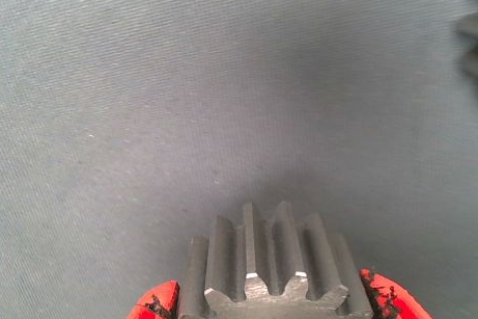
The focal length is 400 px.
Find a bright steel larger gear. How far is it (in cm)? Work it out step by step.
Position in the image: (275, 313)
Endpoints: (178, 309), (369, 303)
Apparent span = √((369 − 178)² + (309 − 303)²) = 191 px
Physical span ≈ 3.7 cm
Distance = focal length × physical span ÷ apparent span = 400 × 3.7 ÷ 191 = 7.7 cm
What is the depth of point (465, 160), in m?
0.126
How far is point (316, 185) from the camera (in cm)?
13.2
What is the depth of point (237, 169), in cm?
13.2
